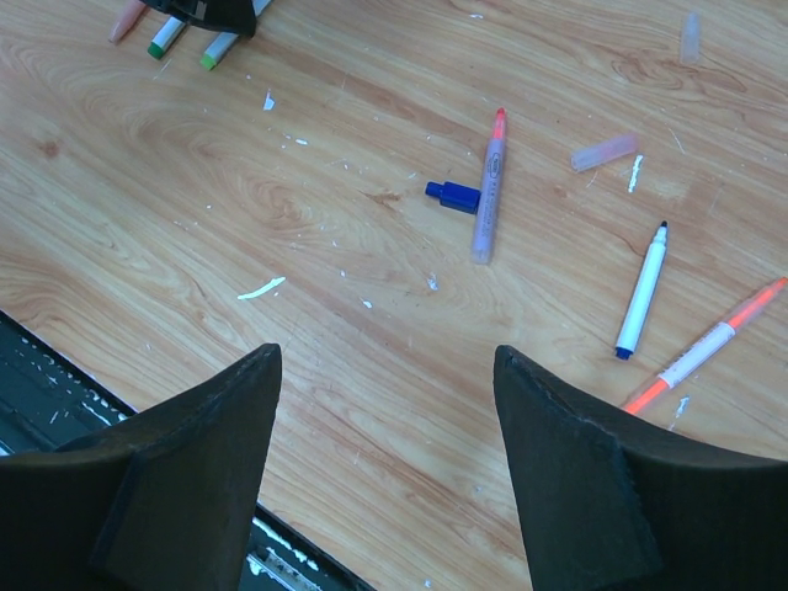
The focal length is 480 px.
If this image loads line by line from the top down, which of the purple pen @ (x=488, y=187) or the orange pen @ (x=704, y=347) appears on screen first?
the purple pen
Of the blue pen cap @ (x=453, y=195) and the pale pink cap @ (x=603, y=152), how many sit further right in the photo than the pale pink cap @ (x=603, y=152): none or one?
none
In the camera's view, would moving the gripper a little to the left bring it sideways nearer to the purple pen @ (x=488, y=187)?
no
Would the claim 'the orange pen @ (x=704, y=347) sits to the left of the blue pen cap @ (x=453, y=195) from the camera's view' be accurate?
no
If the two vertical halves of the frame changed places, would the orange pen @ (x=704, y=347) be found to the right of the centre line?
no
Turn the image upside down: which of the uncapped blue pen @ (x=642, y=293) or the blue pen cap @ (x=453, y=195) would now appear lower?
the blue pen cap
